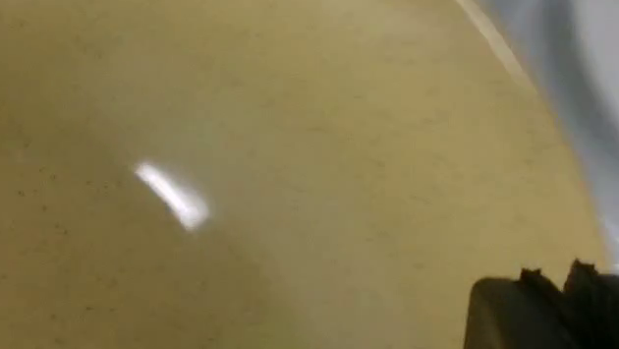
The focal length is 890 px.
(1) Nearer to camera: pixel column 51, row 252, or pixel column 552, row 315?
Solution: pixel column 552, row 315
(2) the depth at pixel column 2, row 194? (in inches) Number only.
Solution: 8.9
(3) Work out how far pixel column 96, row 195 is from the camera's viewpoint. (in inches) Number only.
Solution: 9.2
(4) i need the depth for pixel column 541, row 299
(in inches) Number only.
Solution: 4.5
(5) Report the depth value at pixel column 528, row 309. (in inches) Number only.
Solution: 4.4
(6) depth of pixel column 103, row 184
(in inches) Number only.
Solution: 9.2
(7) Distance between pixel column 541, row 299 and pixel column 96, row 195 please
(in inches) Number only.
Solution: 5.8
